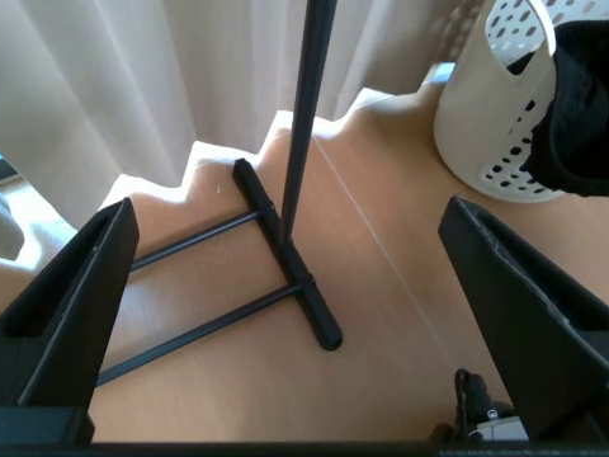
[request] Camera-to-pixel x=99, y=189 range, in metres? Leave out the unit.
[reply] 0.716
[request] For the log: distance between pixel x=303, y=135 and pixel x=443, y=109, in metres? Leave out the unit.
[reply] 0.517
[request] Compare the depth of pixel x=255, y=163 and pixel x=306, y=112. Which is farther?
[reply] pixel x=255, y=163
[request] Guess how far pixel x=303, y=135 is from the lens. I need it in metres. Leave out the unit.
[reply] 0.457
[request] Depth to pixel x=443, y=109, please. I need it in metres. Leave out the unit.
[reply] 0.869
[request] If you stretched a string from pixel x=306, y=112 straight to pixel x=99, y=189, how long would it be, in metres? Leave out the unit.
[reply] 0.474
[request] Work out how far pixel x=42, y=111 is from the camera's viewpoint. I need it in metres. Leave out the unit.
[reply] 0.513
